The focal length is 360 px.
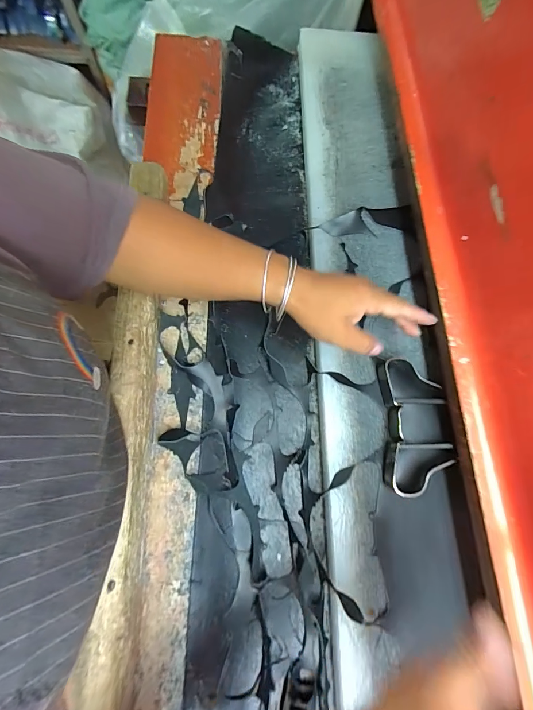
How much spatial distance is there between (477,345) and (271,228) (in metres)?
0.312

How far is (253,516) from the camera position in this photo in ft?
1.370

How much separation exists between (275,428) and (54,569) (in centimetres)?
26.6

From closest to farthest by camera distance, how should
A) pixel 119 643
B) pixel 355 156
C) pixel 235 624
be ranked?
1. pixel 119 643
2. pixel 235 624
3. pixel 355 156

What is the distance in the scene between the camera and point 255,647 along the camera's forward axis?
16.00 inches

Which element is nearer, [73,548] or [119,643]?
[73,548]

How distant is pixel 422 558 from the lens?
400mm

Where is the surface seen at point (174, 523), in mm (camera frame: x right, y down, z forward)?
(-93, 173, 413)

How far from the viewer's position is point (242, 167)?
1.717 feet

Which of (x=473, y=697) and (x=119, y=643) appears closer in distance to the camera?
(x=473, y=697)

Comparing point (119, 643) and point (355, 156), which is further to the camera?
point (355, 156)

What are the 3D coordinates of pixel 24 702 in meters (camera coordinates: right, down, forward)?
(-0.112, 0.162, 0.202)

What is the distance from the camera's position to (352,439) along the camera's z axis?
0.418 meters

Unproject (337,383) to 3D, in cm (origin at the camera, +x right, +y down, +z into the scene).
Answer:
(8.7, 3.1, 42.8)

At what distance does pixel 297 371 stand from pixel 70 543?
293 mm

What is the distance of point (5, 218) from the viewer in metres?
0.243

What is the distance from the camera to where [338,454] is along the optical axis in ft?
1.360

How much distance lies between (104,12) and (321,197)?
31.60 inches

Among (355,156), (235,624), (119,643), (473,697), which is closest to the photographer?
(473,697)

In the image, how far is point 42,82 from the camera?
45.57 inches

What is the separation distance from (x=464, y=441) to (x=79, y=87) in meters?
1.547

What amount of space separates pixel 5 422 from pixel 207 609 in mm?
303

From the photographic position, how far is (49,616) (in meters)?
0.215
